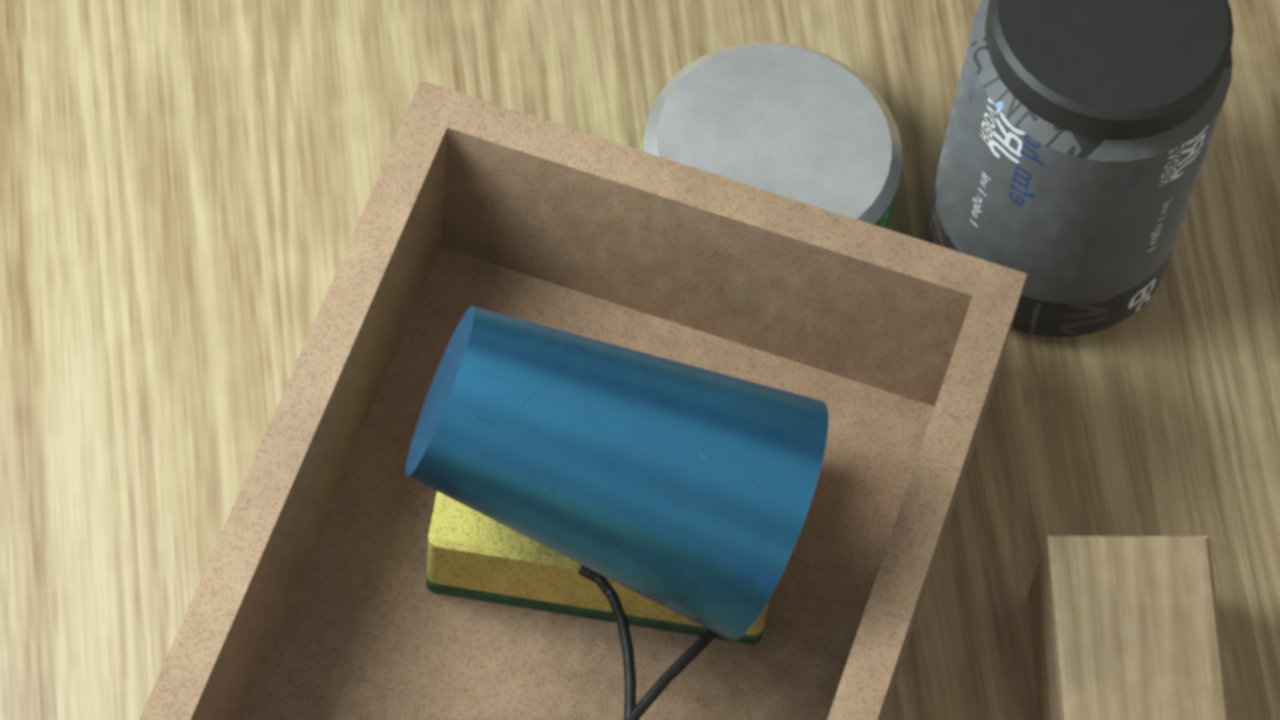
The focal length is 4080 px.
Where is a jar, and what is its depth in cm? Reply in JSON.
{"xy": [1080, 148], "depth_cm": 124.1}
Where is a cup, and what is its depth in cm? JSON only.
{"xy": [625, 462], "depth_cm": 117.4}
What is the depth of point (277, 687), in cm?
125.6
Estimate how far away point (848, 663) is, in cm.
119.3
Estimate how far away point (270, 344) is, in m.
1.32
